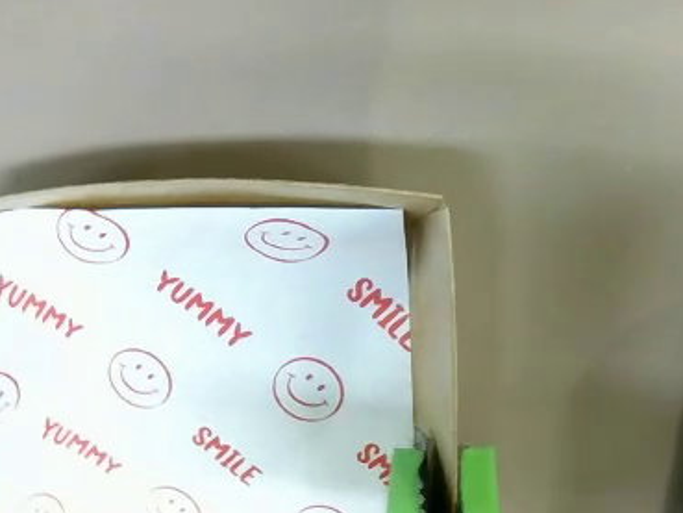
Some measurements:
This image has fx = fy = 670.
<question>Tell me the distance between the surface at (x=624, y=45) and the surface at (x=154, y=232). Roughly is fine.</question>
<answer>11 centimeters</answer>
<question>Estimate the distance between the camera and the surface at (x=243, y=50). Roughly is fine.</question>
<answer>15 centimeters</answer>
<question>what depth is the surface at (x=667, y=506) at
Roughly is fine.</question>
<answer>15 centimeters</answer>
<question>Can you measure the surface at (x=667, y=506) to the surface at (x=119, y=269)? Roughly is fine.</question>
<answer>15 centimeters</answer>
